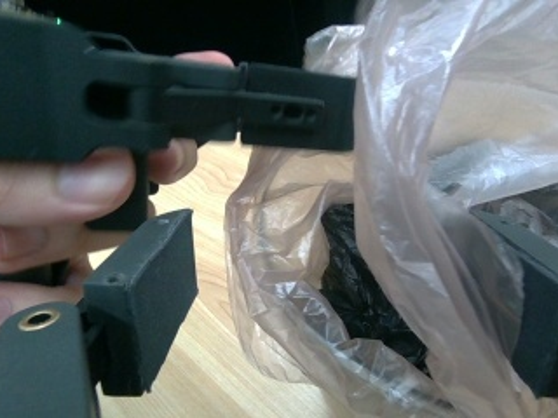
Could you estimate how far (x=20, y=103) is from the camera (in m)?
0.08

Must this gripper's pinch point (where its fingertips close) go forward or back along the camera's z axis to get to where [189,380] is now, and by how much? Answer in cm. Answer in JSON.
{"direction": "forward", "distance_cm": 16.5}

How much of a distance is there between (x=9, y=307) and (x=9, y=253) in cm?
1.7

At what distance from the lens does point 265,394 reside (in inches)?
10.21

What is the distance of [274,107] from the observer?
9.2cm

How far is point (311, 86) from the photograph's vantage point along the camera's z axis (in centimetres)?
8.4

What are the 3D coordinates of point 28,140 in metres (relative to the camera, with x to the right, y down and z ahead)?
(-0.054, -0.015, 0.084)

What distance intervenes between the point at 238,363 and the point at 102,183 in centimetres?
22.3

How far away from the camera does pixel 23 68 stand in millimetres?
80

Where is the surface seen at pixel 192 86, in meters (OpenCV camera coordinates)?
(-0.020, -0.029, 0.091)

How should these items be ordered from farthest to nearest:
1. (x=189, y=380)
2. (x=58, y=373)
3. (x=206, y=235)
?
1. (x=206, y=235)
2. (x=189, y=380)
3. (x=58, y=373)

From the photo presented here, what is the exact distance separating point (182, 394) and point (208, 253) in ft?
0.42

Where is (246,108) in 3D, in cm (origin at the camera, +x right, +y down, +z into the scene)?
(-0.8, -2.6, 10.0)

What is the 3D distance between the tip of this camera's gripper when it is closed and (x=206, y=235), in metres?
0.28

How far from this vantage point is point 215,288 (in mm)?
331

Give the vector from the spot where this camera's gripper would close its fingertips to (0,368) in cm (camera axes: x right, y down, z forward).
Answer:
(-5.1, 1.5, -6.0)

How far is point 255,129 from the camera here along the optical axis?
0.10m

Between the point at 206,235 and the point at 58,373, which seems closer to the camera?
the point at 58,373

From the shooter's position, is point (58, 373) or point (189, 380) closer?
point (58, 373)

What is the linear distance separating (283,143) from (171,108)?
28 millimetres

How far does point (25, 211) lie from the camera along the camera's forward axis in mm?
92

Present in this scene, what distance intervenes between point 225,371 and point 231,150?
0.935ft

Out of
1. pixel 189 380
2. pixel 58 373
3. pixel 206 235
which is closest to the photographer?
pixel 58 373

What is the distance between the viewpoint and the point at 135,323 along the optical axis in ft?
0.22
